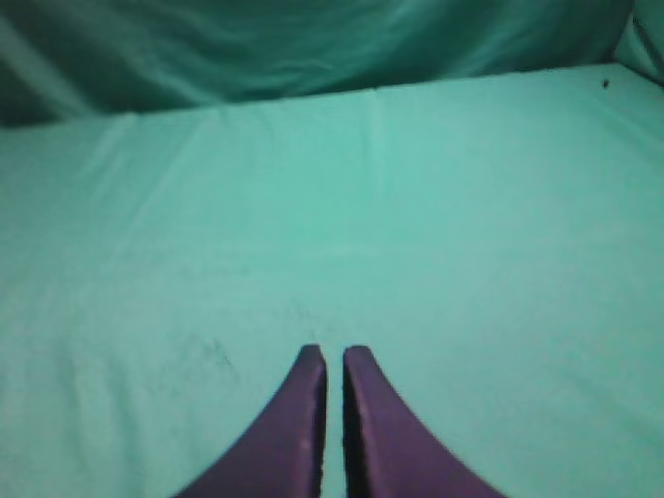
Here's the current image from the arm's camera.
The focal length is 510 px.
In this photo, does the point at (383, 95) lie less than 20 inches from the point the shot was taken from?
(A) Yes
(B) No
(B)
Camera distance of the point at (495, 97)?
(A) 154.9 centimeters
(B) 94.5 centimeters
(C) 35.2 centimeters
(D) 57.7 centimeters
(D)
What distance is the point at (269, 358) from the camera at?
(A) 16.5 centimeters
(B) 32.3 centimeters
(B)
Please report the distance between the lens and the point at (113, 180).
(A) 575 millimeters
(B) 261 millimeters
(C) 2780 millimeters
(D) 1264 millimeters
(A)
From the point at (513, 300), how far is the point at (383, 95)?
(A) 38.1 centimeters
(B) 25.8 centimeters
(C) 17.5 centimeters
(A)
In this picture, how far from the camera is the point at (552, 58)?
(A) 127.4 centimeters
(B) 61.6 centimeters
(B)
